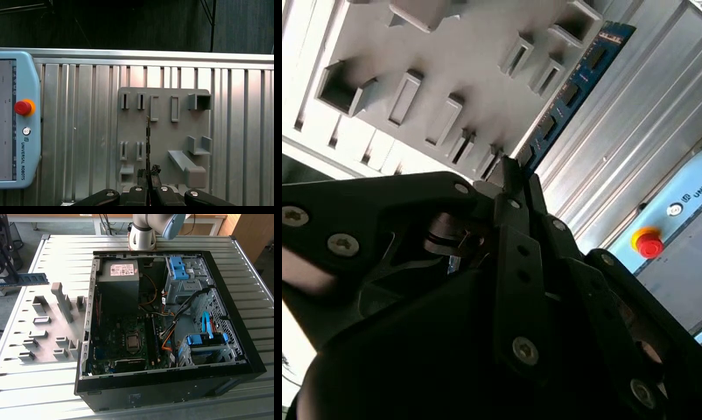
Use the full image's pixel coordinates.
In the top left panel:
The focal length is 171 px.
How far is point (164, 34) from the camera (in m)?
1.226
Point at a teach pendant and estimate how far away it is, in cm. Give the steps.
Position in the image: (17, 125)
Opposite edges: (20, 51), (20, 188)
Size in the image = 188 - 51 = 137 px
Actual size ~ 29.0 cm
Depth = focal length * actual size / size in the image = 171 * 29.0 / 137 = 36.2 cm
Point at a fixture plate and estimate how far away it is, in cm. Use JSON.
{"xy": [162, 128], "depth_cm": 38.5}
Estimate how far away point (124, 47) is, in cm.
122.5
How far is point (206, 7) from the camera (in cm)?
118.9
